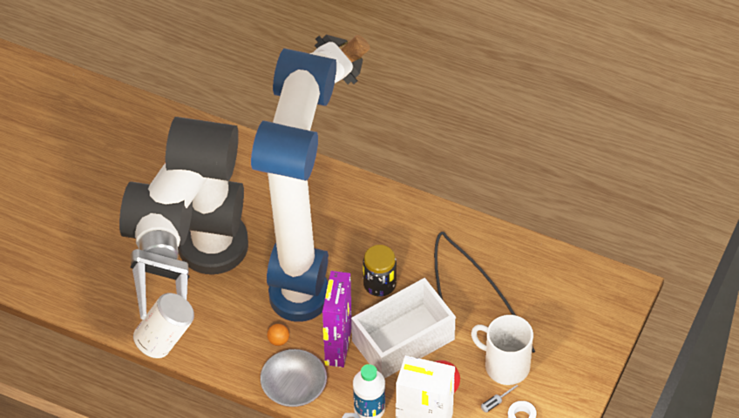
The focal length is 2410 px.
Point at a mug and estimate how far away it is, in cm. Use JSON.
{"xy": [506, 348], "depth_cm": 467.3}
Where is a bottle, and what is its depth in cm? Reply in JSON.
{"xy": [369, 393], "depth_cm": 450.8}
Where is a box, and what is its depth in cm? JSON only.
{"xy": [424, 389], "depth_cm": 442.5}
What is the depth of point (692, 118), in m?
5.949
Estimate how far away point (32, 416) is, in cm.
421.0
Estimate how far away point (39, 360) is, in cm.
556.2
